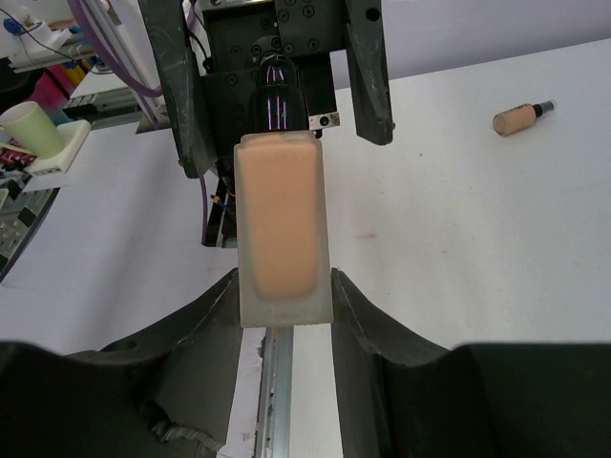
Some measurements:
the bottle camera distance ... 132 mm
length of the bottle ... 103 mm
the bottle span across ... 31 mm
